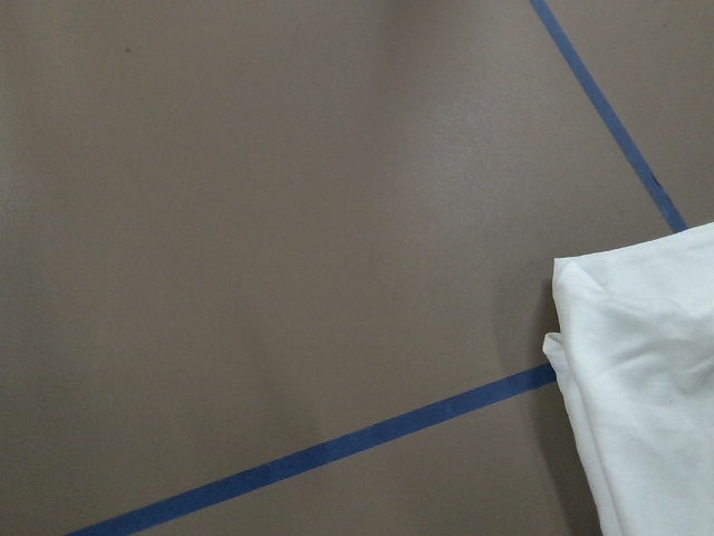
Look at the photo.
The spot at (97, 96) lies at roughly 0.335 m from the camera.
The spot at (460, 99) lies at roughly 0.330 m from the camera.
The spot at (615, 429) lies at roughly 0.255 m from the camera.
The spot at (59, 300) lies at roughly 0.288 m from the camera.
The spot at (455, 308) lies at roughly 0.283 m from the camera.
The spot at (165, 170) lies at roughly 0.316 m from the camera.
